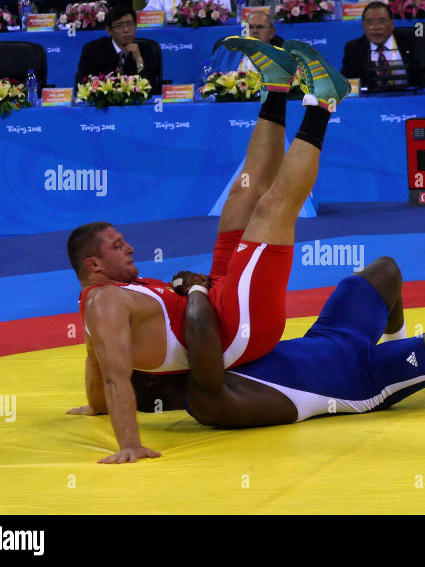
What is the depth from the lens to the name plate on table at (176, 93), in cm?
903.1
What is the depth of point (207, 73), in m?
9.305
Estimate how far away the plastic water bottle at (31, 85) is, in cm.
946.1
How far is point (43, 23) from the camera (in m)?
11.031
